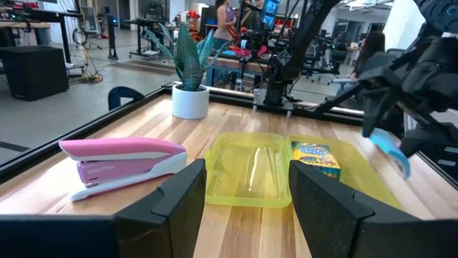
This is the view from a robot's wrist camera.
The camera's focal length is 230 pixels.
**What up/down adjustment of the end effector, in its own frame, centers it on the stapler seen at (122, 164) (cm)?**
9.8 down

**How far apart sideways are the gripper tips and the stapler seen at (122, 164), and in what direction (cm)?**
16.1 left

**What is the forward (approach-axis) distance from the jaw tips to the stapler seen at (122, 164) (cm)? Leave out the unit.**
19.0

